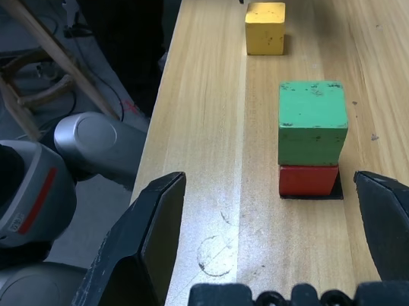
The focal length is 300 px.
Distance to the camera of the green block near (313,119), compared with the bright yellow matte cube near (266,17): closer.
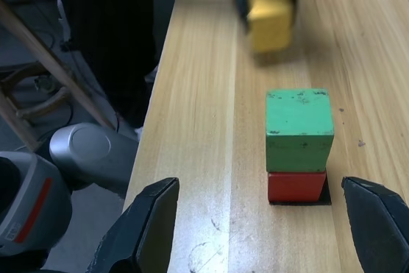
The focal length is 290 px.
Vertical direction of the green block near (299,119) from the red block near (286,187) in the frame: up
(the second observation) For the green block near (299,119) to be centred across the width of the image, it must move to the left.
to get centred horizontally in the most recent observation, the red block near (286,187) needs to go left.
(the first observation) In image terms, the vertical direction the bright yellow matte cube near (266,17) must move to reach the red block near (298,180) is down.
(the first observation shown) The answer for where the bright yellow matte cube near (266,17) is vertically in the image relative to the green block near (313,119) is up.
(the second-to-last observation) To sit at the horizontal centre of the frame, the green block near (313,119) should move left.
